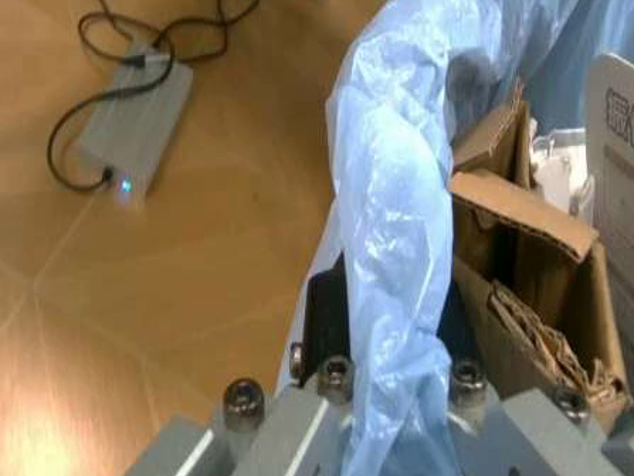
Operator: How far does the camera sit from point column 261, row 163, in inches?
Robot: around 41.7 in
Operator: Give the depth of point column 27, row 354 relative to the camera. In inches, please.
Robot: around 29.4 in
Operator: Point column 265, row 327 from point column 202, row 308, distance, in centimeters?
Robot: around 12.5 cm
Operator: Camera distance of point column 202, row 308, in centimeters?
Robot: around 88.0 cm
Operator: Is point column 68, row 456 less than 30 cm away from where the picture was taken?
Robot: no
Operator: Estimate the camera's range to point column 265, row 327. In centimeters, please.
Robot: around 91.0 cm
